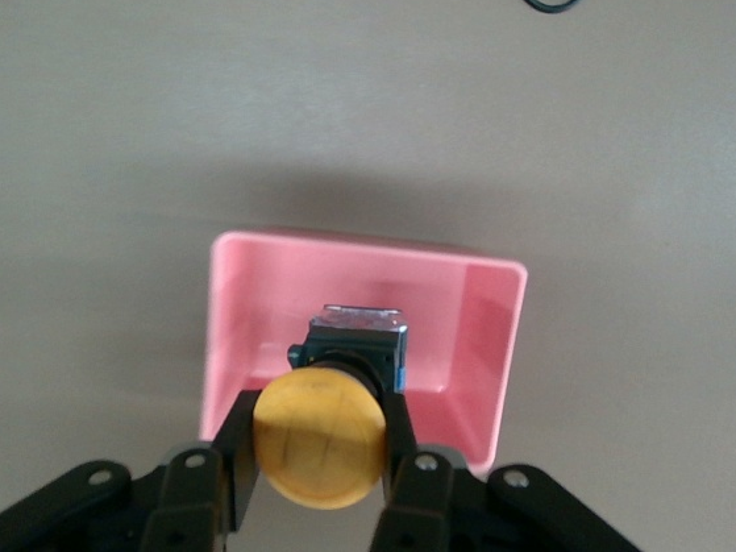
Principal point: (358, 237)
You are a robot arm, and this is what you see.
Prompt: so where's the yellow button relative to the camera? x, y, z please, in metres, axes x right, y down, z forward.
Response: (-0.010, 0.049, 0.133)

